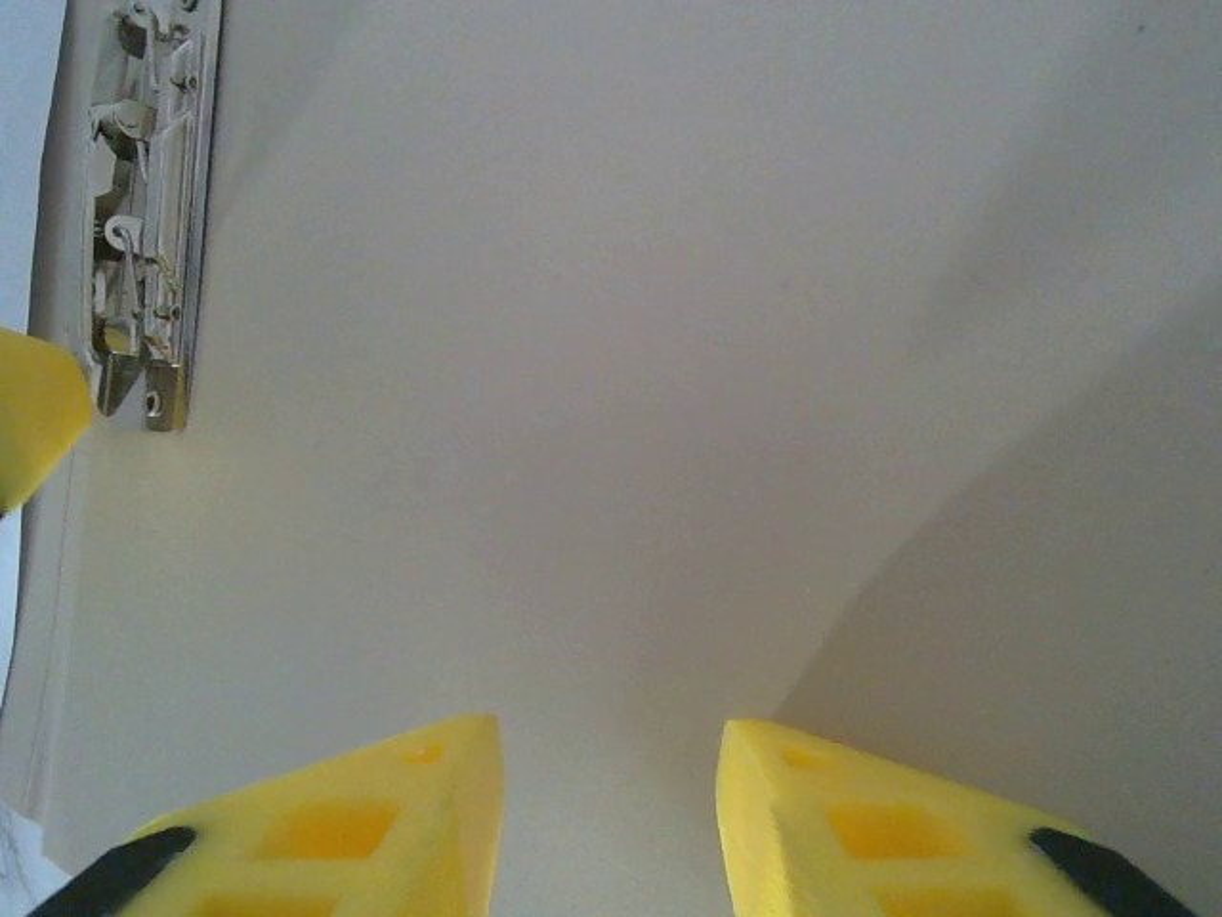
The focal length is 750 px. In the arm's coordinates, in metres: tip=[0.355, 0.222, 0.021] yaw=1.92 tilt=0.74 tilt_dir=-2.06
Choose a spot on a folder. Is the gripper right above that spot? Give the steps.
Folder: pixel (631, 383)
Going straight down, the gripper lands at: (649, 739)
Offset right in the image ≈ -0.002 m
Offset up in the image ≈ 0.048 m
Image right, in the arm's axes = (cos(yaw), sin(yaw)) = (cos(1.92), sin(1.92)) = (-0.342, 0.940)
Image up, in the arm's axes = (-sin(yaw), cos(yaw)) = (-0.940, -0.342)
Move = offset right * image right + offset up * image up = -0.002 * (-0.342, 0.940) + 0.048 * (-0.940, -0.342) = (-0.044, -0.018) m
Target = tip + move = (0.355, 0.222) + (-0.044, -0.018) = (0.311, 0.204) m
Distance to move = sqrt((-0.044)^2 + (-0.018)^2) = 0.048 m
Lined up (within 0.02 m)? 0.048 >= 0.02, so no
